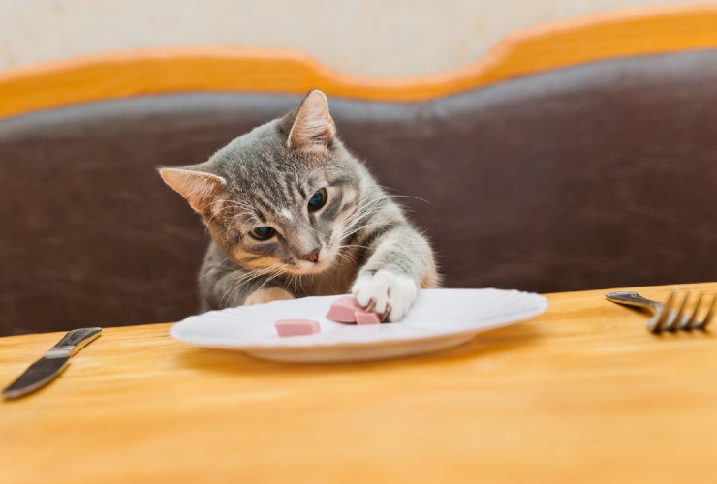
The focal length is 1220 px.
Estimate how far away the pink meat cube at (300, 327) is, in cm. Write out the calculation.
Edge pixels: (275, 329), (319, 326)
Physical size: about 2.2 cm
Size in the image = sqrt((319 - 275)^2 + (329 - 326)^2) = 44 px
Distance = focal length * physical size / size in the image = 1220 * 2.2 / 44 = 61.0 cm
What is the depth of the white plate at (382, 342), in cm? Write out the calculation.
Edge pixels: (169, 332), (546, 308)
Physical size: about 19.2 cm
Size in the image = sqrt((546 - 169)^2 + (332 - 308)^2) = 378 px
Distance = focal length * physical size / size in the image = 1220 * 19.2 / 378 = 62.0 cm
